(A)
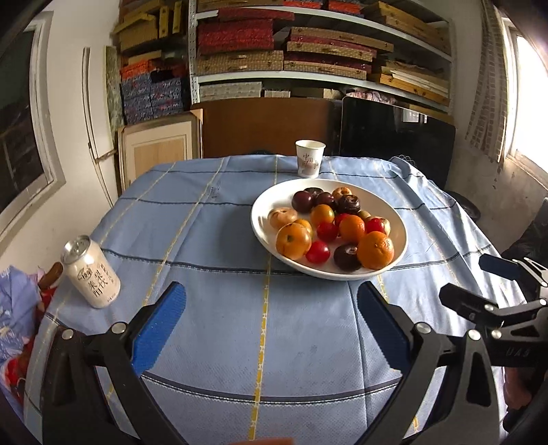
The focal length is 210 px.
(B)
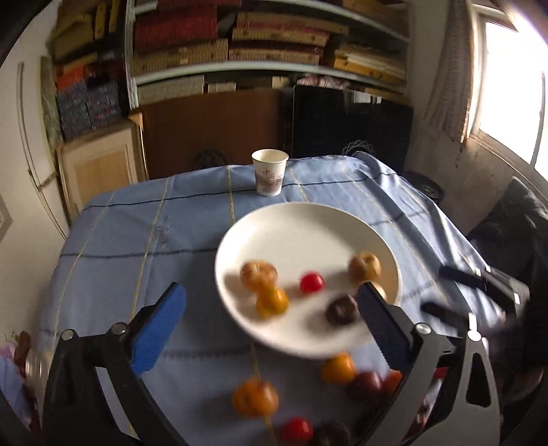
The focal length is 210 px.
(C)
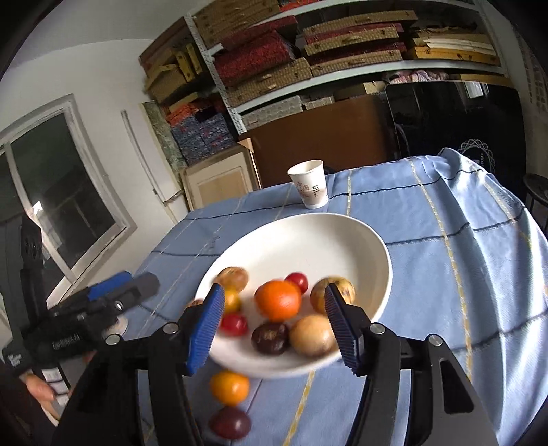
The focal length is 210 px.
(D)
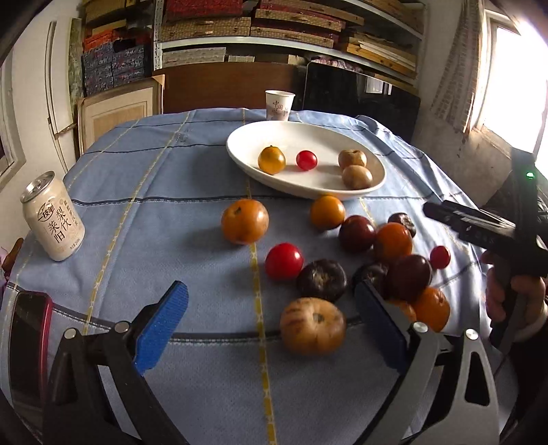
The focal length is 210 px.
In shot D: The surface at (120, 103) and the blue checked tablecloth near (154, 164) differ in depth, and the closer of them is the blue checked tablecloth near (154, 164).
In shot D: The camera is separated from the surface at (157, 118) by 49.1 cm.
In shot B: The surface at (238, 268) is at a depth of 28.2 cm.
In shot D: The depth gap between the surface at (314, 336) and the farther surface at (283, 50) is 89.6 cm.
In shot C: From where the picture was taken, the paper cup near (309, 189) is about 40.1 cm away.
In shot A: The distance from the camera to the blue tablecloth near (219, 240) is 33.0 cm.
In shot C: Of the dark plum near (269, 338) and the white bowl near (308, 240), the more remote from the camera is the white bowl.
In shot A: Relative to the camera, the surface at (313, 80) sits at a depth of 113.2 cm.
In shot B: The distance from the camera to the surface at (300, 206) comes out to 36.7 cm.
